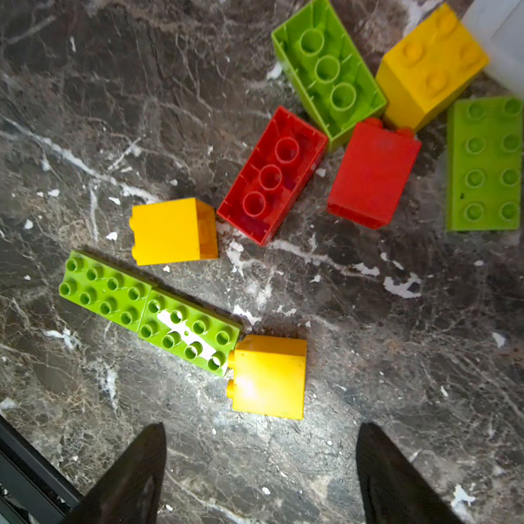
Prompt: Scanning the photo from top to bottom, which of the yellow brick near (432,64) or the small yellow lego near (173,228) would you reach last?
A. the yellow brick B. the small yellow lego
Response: B

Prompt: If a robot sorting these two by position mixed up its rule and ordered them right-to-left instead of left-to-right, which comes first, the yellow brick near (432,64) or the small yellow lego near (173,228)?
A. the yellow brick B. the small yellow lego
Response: A

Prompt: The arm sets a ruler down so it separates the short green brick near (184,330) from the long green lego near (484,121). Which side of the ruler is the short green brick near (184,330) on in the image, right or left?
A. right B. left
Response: B

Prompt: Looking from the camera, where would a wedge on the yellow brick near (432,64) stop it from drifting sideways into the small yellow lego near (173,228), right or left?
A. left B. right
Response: A

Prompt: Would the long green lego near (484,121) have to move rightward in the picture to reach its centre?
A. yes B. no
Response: B

